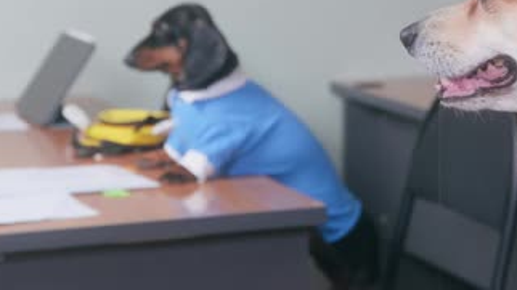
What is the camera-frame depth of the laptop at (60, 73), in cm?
310.5
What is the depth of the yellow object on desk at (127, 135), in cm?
276.8
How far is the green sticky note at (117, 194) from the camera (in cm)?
225.2
